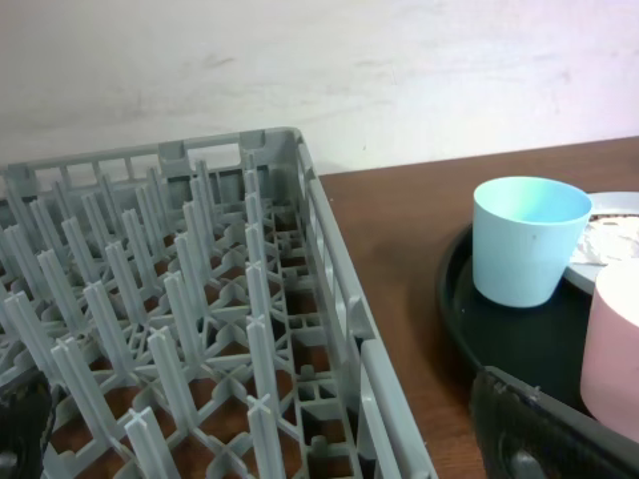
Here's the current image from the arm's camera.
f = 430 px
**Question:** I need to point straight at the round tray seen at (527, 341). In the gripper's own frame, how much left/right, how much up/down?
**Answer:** 7.5 inches to the right, 5.1 inches down

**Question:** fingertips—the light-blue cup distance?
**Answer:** 13.1 inches

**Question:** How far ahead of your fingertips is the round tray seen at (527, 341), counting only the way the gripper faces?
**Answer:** 6.9 inches

